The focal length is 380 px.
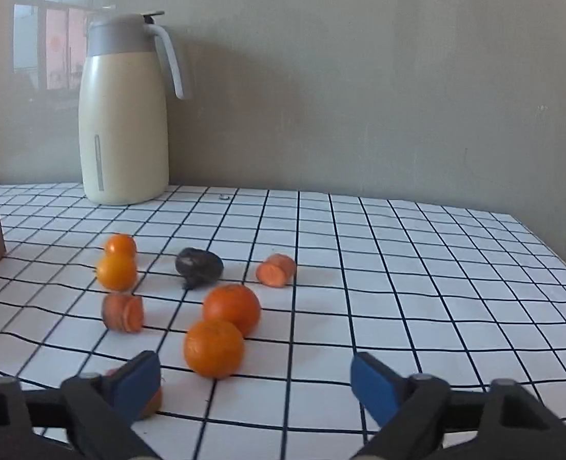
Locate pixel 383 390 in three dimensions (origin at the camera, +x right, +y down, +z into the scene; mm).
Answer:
(30, 46, 101)

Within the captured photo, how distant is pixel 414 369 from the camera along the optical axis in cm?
25.1

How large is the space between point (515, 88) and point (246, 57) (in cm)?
44.6

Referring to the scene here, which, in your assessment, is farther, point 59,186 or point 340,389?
point 59,186

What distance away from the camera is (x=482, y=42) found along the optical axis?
506 mm

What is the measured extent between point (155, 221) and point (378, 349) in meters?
0.320

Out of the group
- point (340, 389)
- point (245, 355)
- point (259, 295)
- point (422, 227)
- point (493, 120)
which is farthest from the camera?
point (493, 120)

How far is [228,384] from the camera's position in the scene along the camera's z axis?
0.230 metres

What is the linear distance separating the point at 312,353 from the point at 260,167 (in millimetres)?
397

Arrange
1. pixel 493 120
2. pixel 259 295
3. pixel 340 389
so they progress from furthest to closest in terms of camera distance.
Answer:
pixel 493 120, pixel 259 295, pixel 340 389

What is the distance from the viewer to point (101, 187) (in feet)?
1.612

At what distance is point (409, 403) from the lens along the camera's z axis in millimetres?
77

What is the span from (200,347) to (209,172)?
16.96 inches

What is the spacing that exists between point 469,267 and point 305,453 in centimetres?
30.9

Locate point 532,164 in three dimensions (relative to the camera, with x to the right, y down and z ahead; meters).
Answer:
(0.444, -0.127, 0.569)

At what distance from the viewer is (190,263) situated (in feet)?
1.058

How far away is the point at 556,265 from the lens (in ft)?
1.387

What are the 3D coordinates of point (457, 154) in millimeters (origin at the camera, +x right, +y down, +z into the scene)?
(288, -129, 579)

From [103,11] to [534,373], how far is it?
745mm

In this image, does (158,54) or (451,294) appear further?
(158,54)

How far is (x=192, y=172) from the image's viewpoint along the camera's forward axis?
0.615m

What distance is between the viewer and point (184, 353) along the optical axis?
22.9 cm

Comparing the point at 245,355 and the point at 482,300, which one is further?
the point at 482,300
